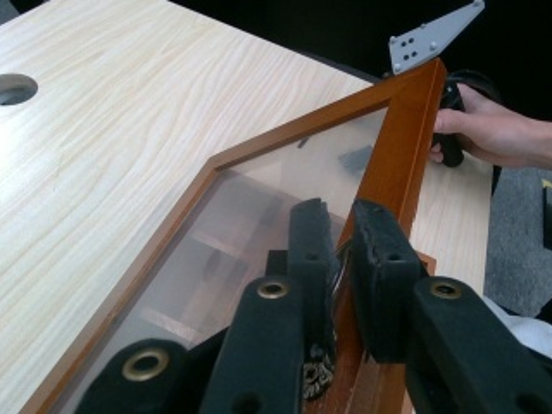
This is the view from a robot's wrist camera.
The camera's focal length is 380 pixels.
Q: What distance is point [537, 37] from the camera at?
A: 18.8 inches
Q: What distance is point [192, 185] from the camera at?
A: 12.8 inches
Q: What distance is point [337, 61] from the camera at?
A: 24.4 inches
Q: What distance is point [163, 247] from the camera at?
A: 11.4 inches
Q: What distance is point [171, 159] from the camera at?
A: 15.0 inches
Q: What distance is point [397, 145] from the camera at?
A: 6.6 inches
